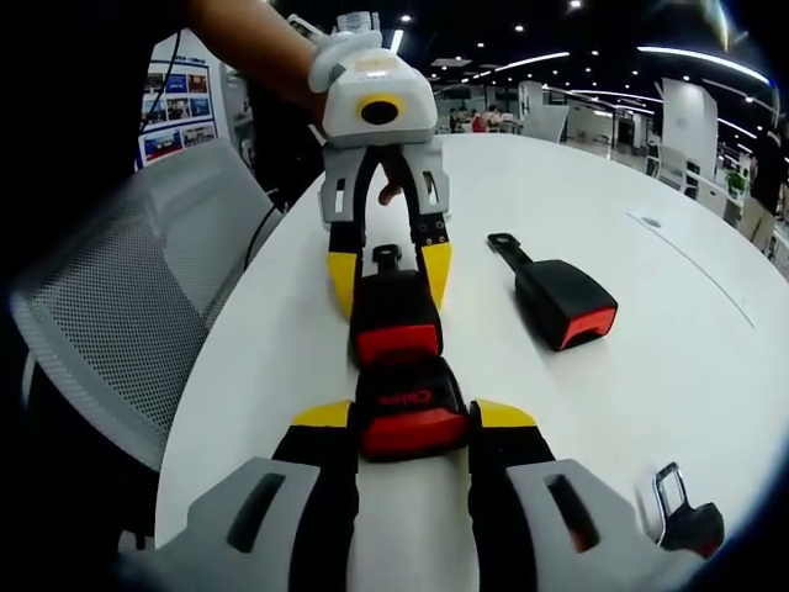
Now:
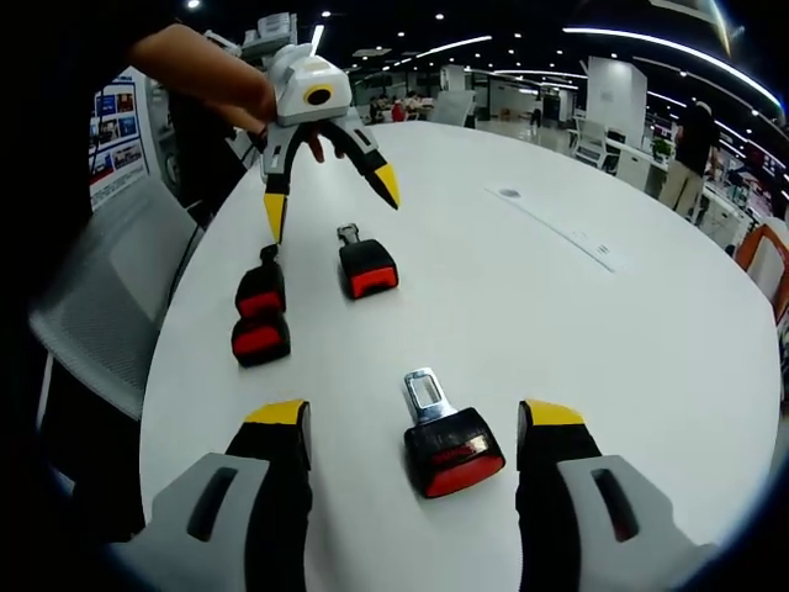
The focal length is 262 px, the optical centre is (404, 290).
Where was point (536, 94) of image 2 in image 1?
[611, 117]
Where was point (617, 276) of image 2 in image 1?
out of view
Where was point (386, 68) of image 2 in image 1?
[465, 80]
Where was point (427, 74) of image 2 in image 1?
[505, 89]
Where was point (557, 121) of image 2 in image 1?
[632, 147]
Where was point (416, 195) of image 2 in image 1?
[561, 210]
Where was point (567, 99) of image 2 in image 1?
[641, 124]
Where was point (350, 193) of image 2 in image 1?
[479, 195]
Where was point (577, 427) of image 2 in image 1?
on the gripper
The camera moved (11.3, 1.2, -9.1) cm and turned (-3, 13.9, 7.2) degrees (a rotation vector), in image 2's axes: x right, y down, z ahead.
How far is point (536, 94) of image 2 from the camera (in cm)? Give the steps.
Same point in image 1: (611, 117)
Lens distortion: too large to triangulate
Depth by eye: about 427.2 cm
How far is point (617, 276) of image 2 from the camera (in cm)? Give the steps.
Same point in image 1: out of view, so can't triangulate
Depth by eye: about 26.0 cm
